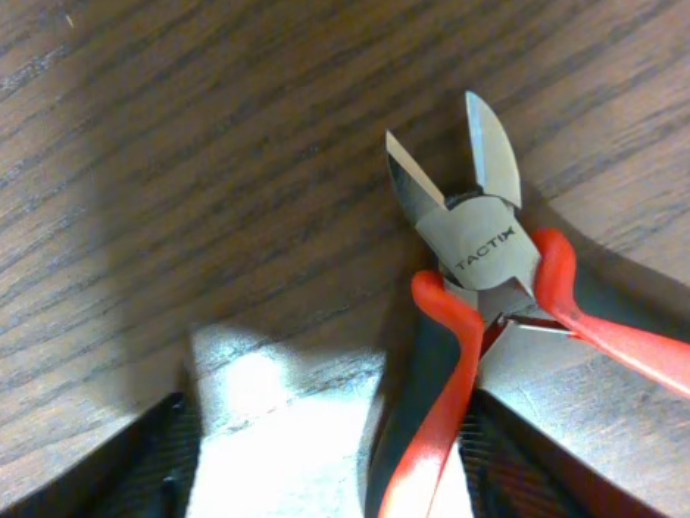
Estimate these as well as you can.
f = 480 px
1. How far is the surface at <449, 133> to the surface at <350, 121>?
1.6 cm
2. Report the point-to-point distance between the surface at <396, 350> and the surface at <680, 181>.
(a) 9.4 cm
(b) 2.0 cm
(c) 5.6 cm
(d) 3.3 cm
c
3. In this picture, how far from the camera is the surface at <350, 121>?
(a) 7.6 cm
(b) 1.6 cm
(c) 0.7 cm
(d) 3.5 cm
a
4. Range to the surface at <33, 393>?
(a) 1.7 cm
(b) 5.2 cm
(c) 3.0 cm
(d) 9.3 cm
d
